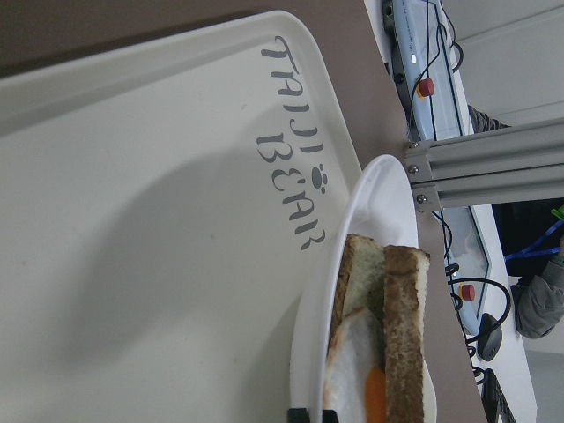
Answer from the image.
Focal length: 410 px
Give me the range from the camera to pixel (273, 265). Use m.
0.238
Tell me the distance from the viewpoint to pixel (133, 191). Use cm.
17.3
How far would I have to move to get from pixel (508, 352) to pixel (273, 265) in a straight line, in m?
1.119
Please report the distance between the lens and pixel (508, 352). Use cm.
110.5
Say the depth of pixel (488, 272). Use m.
0.943
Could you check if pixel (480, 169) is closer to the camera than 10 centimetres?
nope
